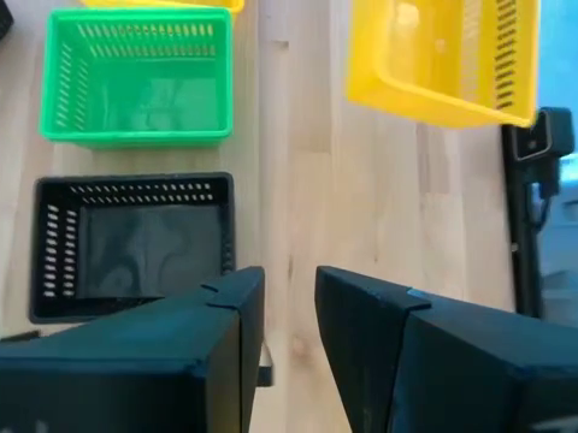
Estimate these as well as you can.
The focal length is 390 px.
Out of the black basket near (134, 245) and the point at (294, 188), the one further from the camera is the point at (294, 188).
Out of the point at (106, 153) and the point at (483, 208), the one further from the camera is the point at (483, 208).
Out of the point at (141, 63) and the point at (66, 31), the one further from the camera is the point at (141, 63).
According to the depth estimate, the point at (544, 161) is 42.1 centimetres from the camera.
